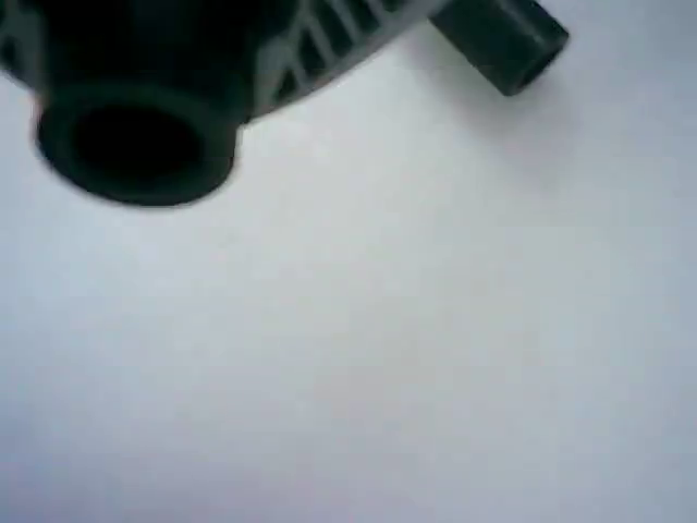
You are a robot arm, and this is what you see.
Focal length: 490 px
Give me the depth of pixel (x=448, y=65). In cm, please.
26.2
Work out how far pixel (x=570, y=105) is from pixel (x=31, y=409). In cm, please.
31.8
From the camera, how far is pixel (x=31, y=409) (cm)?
23.4
